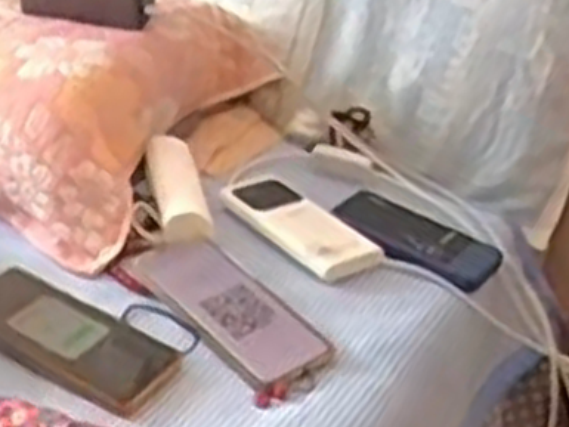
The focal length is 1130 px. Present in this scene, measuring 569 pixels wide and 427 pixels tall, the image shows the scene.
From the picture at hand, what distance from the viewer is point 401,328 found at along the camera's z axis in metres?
0.919

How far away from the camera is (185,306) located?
877mm

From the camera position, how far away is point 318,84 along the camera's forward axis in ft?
3.833

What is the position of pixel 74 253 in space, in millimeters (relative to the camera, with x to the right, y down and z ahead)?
(-173, 33, 925)

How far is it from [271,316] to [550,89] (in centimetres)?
41.0

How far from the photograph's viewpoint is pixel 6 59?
1.004m

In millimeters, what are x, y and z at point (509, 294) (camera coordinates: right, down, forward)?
(192, 69, 1017)

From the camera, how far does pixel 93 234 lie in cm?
94.3

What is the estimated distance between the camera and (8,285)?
0.855 meters

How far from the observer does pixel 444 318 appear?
94.9 centimetres

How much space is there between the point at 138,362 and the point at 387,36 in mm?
511

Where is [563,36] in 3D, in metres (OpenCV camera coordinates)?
(0.266, -0.171, 1.115)

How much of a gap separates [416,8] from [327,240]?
0.318 m

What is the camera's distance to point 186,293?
34.96 inches

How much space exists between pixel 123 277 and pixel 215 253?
7.7cm

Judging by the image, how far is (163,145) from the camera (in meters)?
1.063

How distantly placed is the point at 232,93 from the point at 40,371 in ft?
1.546

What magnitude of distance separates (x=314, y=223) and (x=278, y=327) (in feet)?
0.457
